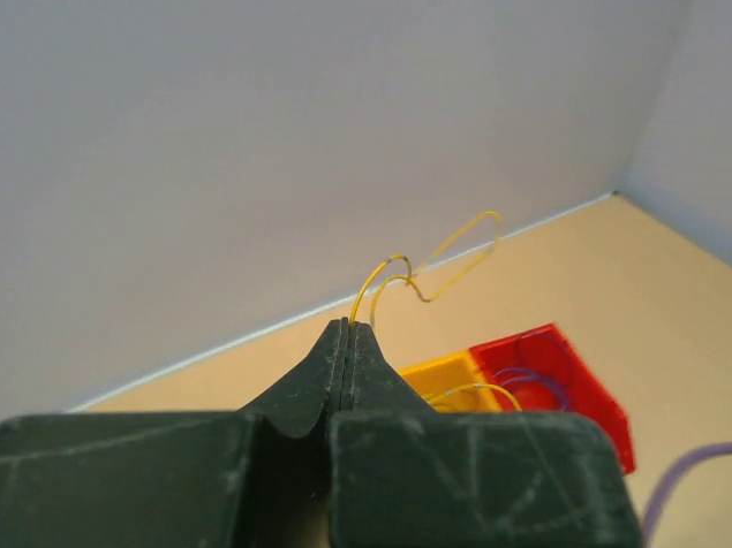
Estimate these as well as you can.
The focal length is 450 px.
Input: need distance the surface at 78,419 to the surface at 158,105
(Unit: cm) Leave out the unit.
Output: 48.4
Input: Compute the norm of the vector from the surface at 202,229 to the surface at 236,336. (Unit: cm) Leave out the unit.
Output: 20.4
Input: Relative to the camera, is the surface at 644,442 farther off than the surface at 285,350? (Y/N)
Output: N
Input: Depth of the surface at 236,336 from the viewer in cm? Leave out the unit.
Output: 69.0
